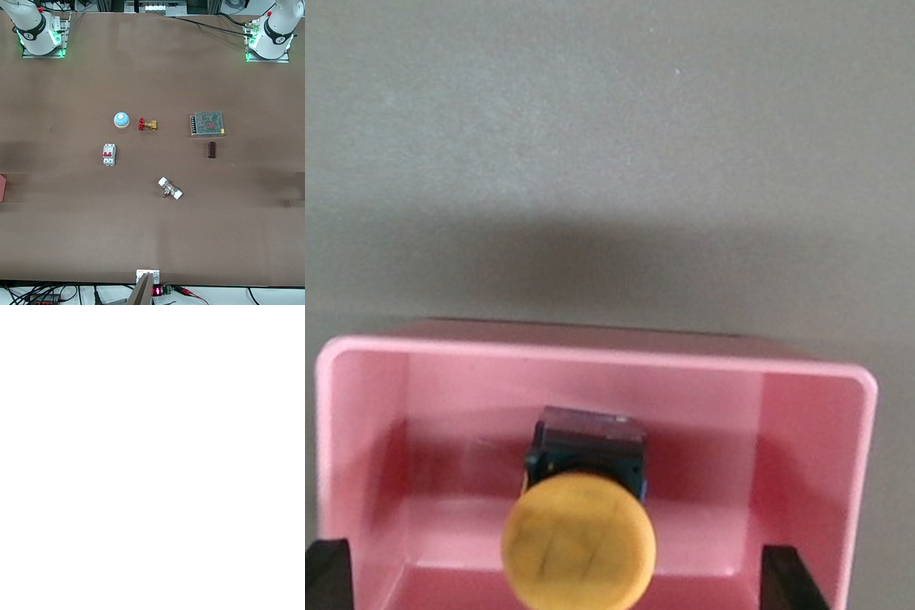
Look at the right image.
Q1. Not the pixel distance, the real one: how far is point [818, 352] from the yellow button at pixel [579, 548]?
A1. 0.126 metres

Q2. Check whether point [519, 213] lies at a greater depth than the yellow button at pixel [579, 548]. Return a boolean.
A2. true

Q3. Please determine how far apart point [368, 404] and point [579, 373] are.
A3. 0.074 metres

Q4. What's the distance from my viewpoint to point [687, 526]?
A4. 0.257 metres

Q5. Given 0.5 metres, is point [579, 373] nearer the camera than that? Return a boolean.
A5. true

Q6. Is point [368, 404] nearer to the camera than point [752, 501], or the other way round?
A6. point [368, 404]

Q7. Work out how far point [818, 352] is from the camera's viewpoint.
A7. 0.253 metres

Q8. depth of point [328, 315]
A8. 0.236 metres

